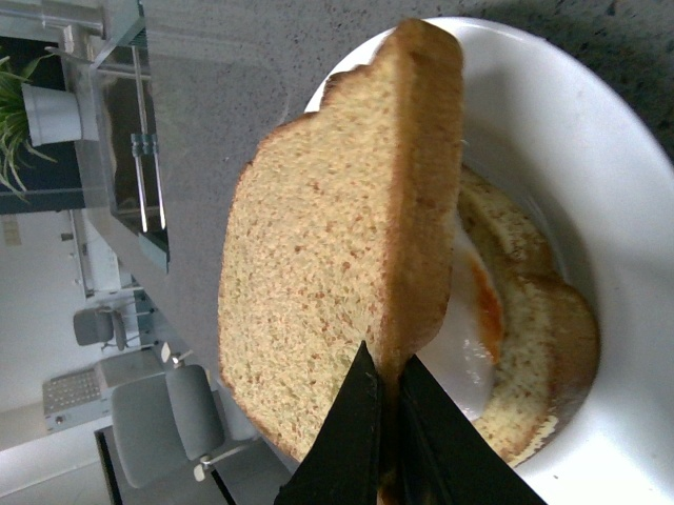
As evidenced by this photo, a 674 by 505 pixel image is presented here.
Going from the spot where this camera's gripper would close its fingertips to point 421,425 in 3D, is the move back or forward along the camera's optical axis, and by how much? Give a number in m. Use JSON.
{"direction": "back", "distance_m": 0.029}

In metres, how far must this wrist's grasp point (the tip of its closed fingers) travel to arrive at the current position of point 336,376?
0.022

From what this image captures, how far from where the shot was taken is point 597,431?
118mm

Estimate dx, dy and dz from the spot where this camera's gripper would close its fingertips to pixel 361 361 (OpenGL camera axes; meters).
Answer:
(-0.003, 0.001, 0.013)

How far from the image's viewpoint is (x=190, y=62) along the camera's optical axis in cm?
42.3

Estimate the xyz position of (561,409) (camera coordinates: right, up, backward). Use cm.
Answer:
(6.3, -4.3, -11.6)

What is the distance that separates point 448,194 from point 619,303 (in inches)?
2.36

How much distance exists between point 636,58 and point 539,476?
127mm

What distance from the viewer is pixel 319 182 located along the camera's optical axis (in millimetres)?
128

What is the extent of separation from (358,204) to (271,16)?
22.4 cm

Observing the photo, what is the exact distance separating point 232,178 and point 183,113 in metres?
0.149

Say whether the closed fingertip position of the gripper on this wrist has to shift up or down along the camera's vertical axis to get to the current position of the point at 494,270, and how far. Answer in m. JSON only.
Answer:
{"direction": "up", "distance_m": 0.019}

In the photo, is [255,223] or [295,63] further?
[295,63]

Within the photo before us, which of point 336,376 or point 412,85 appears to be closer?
point 412,85

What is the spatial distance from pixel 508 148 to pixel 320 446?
105mm

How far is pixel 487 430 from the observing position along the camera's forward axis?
13.1 centimetres

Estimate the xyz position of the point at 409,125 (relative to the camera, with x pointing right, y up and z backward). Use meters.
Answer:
(0.015, 0.028, -0.090)

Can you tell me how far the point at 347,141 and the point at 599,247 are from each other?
0.074m

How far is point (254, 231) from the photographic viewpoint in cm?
17.3

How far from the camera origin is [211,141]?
0.408 m

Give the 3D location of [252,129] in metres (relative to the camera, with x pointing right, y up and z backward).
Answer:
(-0.067, 0.100, -0.328)

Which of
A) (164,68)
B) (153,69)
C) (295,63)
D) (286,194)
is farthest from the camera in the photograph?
(153,69)

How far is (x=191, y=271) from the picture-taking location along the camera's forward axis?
1.778 ft

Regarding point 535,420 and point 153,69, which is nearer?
point 535,420

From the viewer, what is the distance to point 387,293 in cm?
8.5

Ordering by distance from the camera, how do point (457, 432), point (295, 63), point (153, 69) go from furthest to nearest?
1. point (153, 69)
2. point (295, 63)
3. point (457, 432)

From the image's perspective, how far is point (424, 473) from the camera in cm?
6.7
